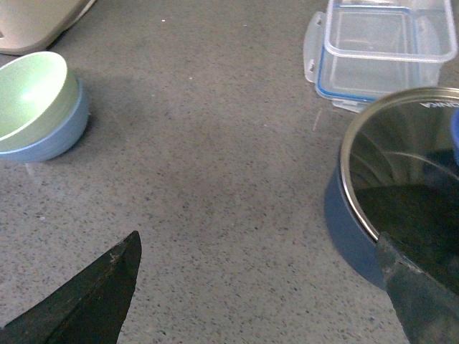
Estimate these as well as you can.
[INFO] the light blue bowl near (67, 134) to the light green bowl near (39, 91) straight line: 101 mm
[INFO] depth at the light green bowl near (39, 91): 366 mm
